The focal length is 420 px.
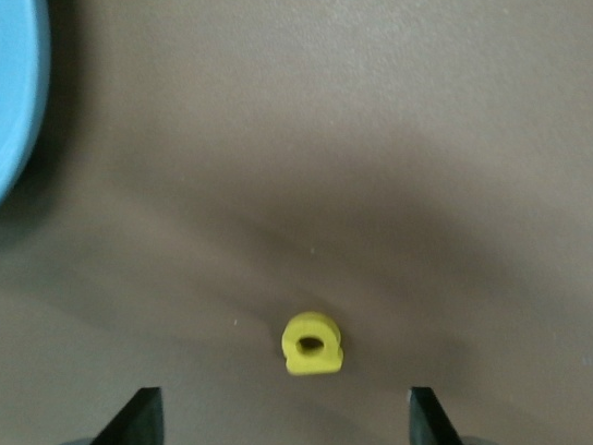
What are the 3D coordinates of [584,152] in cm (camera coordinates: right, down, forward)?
(10.2, -2.5, 14.5)

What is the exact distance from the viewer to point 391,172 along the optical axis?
0.516 ft

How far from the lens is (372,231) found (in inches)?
6.47

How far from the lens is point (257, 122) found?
0.160 metres

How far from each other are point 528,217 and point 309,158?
8.5cm

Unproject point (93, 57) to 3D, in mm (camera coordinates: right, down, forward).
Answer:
(-76, -62, 162)

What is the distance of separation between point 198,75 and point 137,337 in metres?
0.118

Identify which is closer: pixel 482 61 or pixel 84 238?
pixel 482 61

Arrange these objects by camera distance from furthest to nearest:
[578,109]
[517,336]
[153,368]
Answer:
1. [153,368]
2. [517,336]
3. [578,109]

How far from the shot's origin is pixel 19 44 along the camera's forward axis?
0.156 metres

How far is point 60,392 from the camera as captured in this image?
0.686 feet

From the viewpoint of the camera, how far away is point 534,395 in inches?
6.77

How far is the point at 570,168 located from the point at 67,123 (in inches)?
7.52

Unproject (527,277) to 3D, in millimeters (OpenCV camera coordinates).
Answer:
(90, 21, 160)

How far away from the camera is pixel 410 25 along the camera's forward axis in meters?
0.144

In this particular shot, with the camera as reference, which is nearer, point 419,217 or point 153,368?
point 419,217

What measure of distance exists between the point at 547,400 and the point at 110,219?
0.657ft

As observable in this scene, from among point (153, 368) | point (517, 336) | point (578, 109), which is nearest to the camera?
point (578, 109)

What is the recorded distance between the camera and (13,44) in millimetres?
157

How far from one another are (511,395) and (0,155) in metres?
0.226

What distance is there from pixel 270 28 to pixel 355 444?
7.10 inches

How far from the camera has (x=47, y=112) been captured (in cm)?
17.1

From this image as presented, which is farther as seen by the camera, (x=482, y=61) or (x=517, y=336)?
(x=517, y=336)
